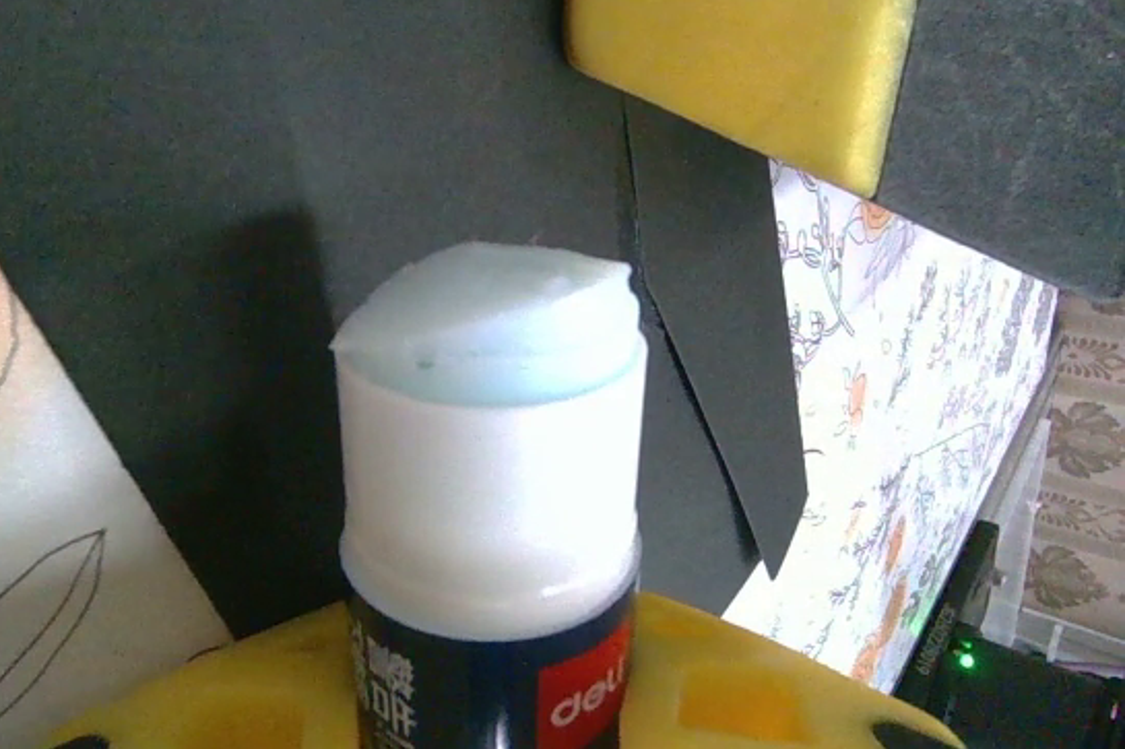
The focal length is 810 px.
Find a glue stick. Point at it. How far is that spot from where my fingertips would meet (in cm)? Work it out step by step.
Where the fingertips would meet: pixel (486, 640), depth ~ 9.4 cm
Glue stick: pixel (490, 370), depth ~ 5.3 cm
Ahead = object depth - fingertip depth = 5.3 - 9.4 = -4.1 cm
Right of the fingertips ~ -0.1 cm
Down from the fingertips ~ -3.3 cm
Distance = sqrt(ahead**2 + right**2 + down**2) = sqrt((-4.1)**2 + (-0.1)**2 + (-3.3)**2) = 5.3 cm
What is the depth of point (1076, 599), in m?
0.659
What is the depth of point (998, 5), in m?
0.075
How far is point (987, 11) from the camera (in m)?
0.076
